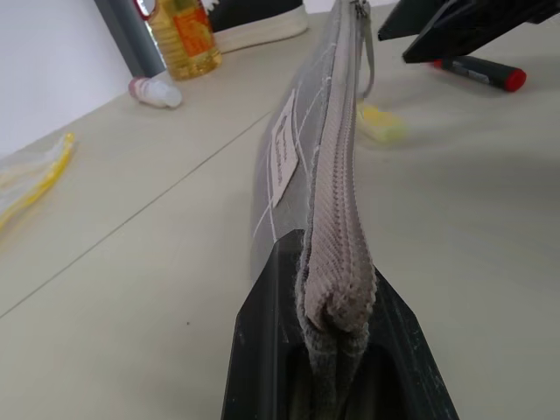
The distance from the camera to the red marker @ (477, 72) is 30.8 centimeters.
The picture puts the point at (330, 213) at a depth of 6.8 centimeters.
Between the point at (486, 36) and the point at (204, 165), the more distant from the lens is the point at (204, 165).
